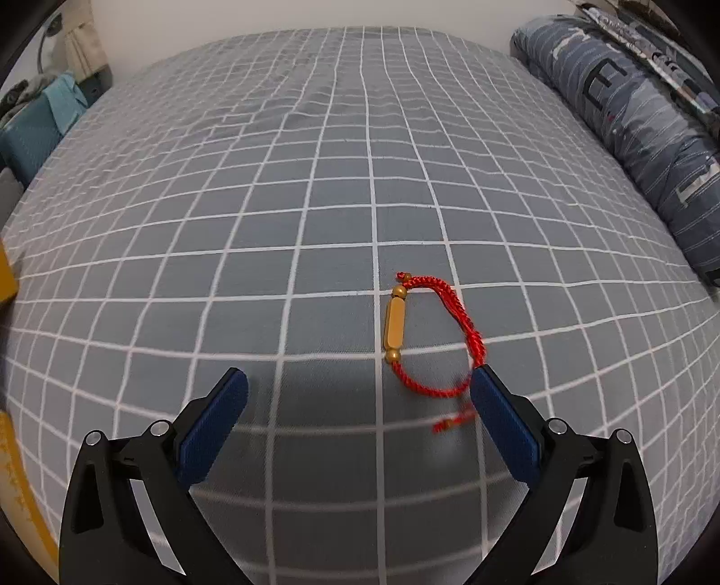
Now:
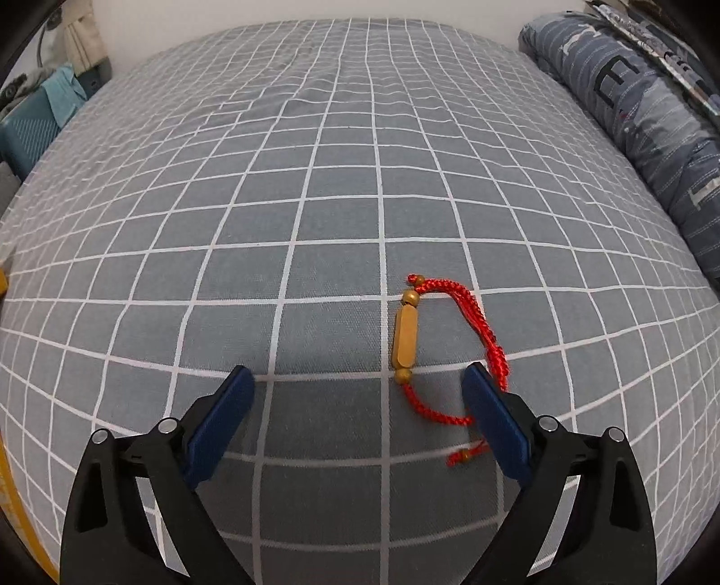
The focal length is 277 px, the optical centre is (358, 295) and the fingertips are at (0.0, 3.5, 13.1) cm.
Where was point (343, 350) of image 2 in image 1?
[343, 336]
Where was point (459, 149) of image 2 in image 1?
[446, 159]
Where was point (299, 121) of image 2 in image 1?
[300, 134]
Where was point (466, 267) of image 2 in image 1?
[448, 265]
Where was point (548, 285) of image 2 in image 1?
[524, 280]
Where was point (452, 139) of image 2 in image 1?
[440, 149]
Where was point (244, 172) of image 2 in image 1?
[251, 183]
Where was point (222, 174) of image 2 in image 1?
[231, 185]
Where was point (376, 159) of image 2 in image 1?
[370, 171]
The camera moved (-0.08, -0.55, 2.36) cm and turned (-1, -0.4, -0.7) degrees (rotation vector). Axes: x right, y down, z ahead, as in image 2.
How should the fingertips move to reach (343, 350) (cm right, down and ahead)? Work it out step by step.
Same point in image 1: (343, 336)
Lens distortion: small
Without the rotation = (343, 336) rotated by (1, 0.4, 0.7) degrees = (345, 331)
Shift in y = 331 − 350 = -19 px
Pixels from centre = 331 − 295 = 36 px
Depth = (focal length × move down − pixels from centre × move ahead) ÷ shift = (277 × (-0.55) − 36 × 2.36) ÷ (-19) = (-152.35 − 84.96) ÷ (-19) = -237.31 ÷ (-19) = 12.5 cm
Right of the camera = (x − centre x) × depth ÷ focal length = (343 − 358) × 12.5 ÷ 277 = -0.7 cm
Down from the camera = (y − centre y) × depth ÷ focal length = (350 − 295) × 12.5 ÷ 277 = 2.5 cm
From the fingertips = (right, down, depth) − fingertips = (-0.7, 2.5, 12.5) − (0.0, 3.5, 13.1) = (-0.7, -1.0, -0.6) cm
Would the fingertips close on that exact spot? maybe
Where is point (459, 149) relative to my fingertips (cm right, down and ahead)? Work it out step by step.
Same point in image 1: (446, 159)
Lens distortion: too large to triangulate
Estimated depth ≈ 22.0 cm
Right of the camera ≈ 9.4 cm
Down from the camera ≈ -13.6 cm
From the fingertips = (right, down, depth) − fingertips = (9.4, -13.6, 22.0) − (0.0, 3.5, 13.1) = (9.4, -17.1, 8.9) cm
Would the fingertips close on that exact spot? no
